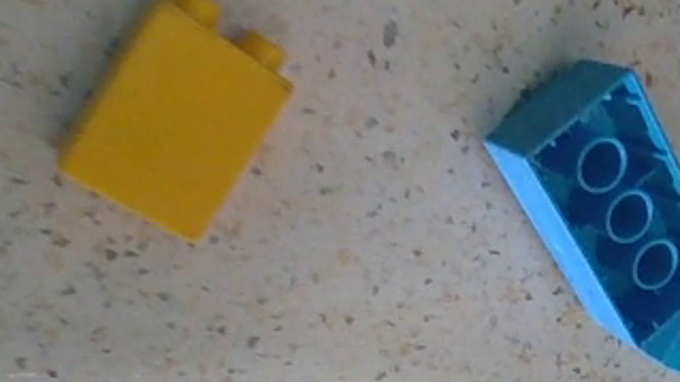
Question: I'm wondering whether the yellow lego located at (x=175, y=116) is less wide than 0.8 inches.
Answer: No

